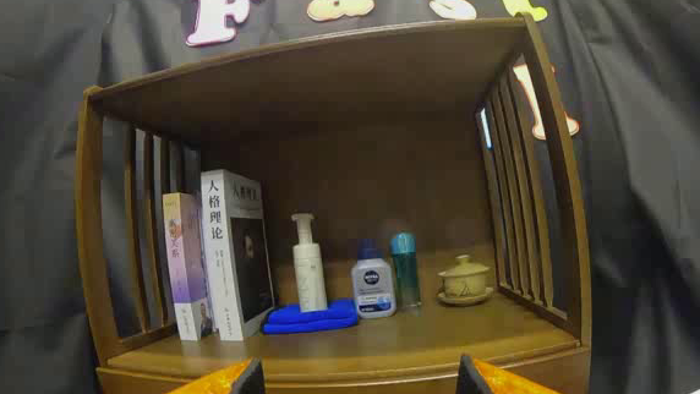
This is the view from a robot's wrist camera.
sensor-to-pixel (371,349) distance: 42.6 centimetres
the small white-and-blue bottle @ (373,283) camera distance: 59.9 centimetres
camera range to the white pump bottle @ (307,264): 62.8 centimetres
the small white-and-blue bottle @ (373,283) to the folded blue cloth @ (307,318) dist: 12.1 centimetres
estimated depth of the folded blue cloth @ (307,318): 54.4 centimetres
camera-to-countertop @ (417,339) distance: 44.1 centimetres
